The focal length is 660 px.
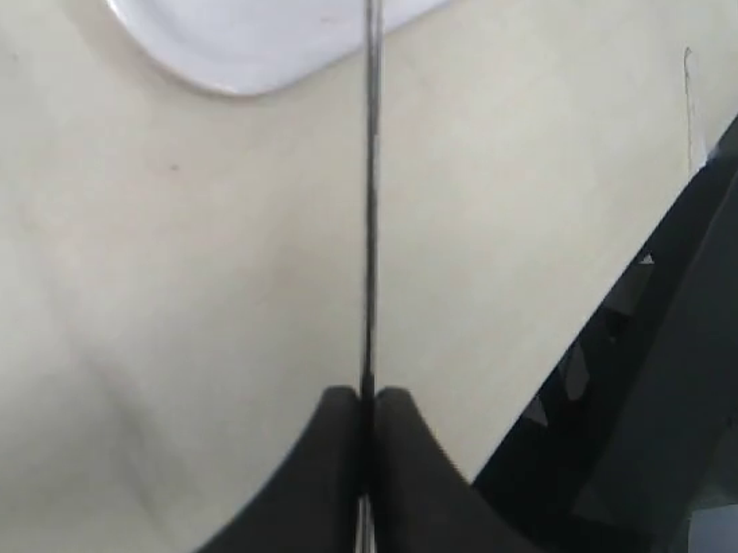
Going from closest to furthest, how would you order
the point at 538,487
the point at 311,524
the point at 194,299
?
the point at 311,524 → the point at 194,299 → the point at 538,487

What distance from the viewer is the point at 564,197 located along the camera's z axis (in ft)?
0.877

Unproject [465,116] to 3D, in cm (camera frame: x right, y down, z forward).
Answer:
(3.3, -5.5, 22.6)

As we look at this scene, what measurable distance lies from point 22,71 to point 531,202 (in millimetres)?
178

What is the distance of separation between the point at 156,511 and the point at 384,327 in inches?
3.14

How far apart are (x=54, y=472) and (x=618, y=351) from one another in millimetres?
336

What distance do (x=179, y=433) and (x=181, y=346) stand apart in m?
0.020

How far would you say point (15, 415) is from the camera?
0.422ft

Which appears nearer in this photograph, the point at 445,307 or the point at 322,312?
the point at 322,312

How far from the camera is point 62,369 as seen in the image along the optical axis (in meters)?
0.135

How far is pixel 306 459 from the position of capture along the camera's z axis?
0.090 meters

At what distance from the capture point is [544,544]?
285mm

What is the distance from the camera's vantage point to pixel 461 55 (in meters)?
0.226

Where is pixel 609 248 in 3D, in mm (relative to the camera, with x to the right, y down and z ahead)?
(104, -12, 290)

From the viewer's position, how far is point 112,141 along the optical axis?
0.143 metres

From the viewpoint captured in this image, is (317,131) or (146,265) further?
(317,131)

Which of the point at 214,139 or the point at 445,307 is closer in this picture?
the point at 214,139

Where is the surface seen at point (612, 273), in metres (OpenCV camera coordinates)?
(0.105, -0.001, 0.290)

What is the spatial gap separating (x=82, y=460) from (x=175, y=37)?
0.094m

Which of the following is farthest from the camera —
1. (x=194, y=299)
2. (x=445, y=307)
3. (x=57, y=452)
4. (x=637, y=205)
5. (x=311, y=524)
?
(x=637, y=205)

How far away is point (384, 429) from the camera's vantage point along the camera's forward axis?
9.9 centimetres

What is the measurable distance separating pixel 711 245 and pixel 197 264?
0.307 meters

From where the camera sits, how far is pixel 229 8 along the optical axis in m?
0.163
